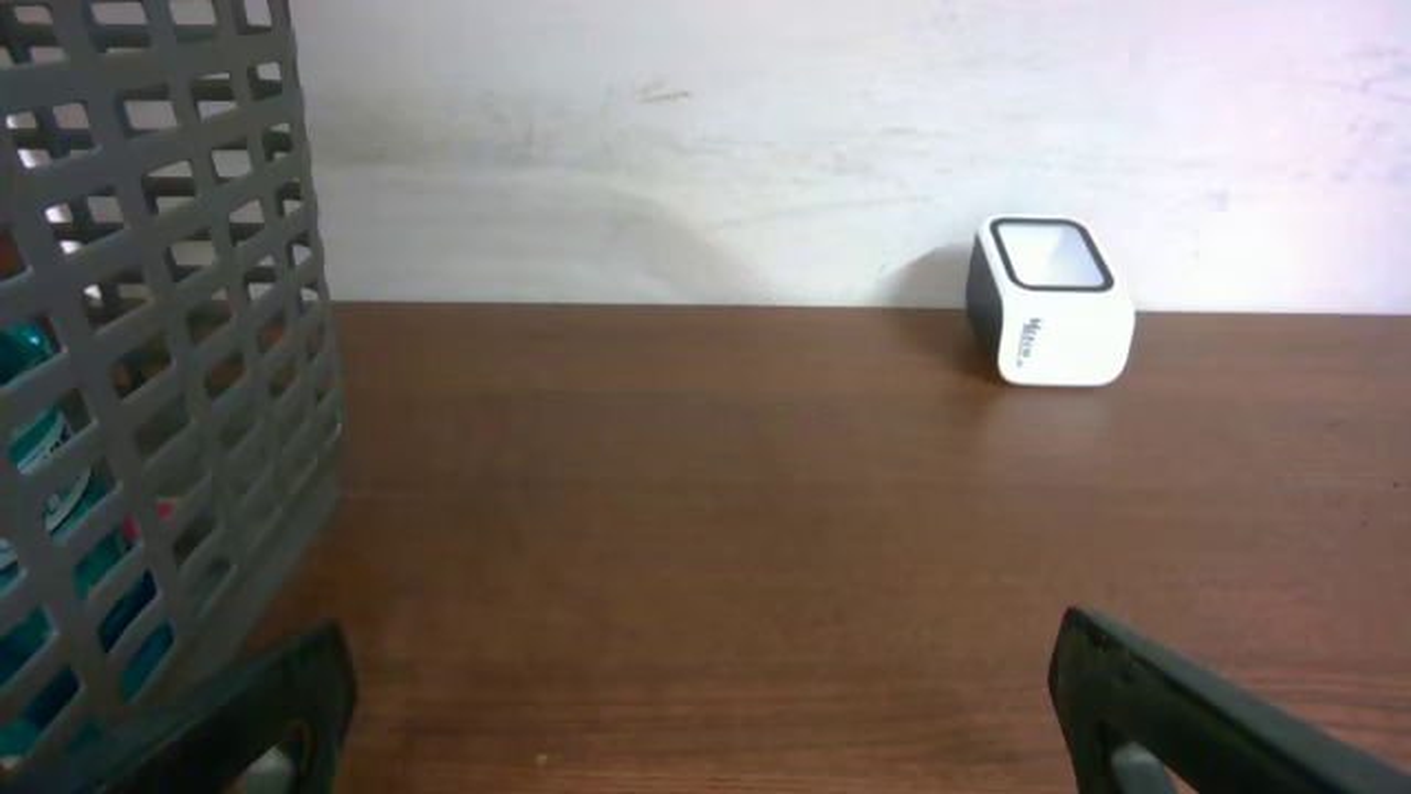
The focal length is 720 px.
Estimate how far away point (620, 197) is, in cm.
59.4
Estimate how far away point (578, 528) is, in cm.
37.5
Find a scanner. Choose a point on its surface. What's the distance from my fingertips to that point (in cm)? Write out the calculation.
Where the fingertips would meet: at (699, 651), depth ~ 9.5 cm
Scanner: at (1050, 298), depth ~ 48.3 cm
Ahead = object depth - fingertip depth = 48.3 - 9.5 = 38.8 cm
Right of the fingertips ~ 23.4 cm
Down from the fingertips ~ -10.1 cm
Total distance = sqrt(ahead**2 + right**2 + down**2) = sqrt(38.8**2 + 23.4**2 + (-10.1)**2) = 46.4 cm
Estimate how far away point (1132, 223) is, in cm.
59.3
